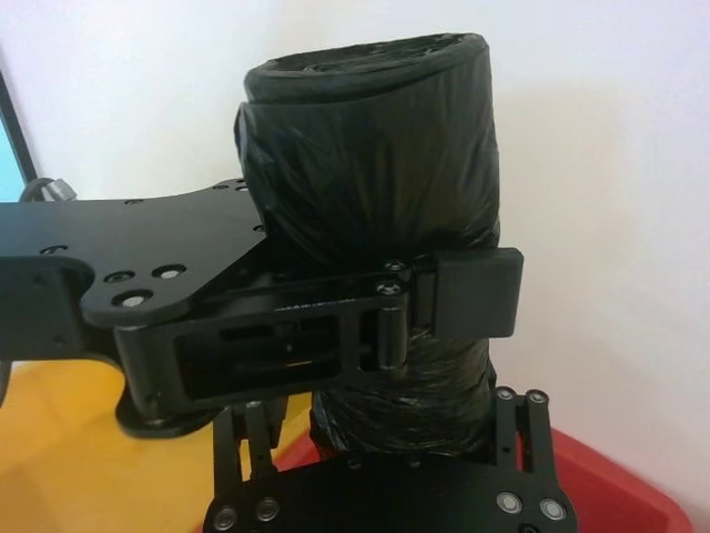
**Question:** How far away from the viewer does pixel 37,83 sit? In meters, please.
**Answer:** 0.563 meters.

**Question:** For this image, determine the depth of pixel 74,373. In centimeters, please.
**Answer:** 31.9 centimeters.

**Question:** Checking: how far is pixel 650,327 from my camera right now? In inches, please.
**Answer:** 8.1 inches.

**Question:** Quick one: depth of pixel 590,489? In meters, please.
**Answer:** 0.238 meters.

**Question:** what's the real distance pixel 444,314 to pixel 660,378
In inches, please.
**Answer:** 7.2 inches.

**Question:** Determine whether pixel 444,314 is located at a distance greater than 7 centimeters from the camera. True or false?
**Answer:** True.

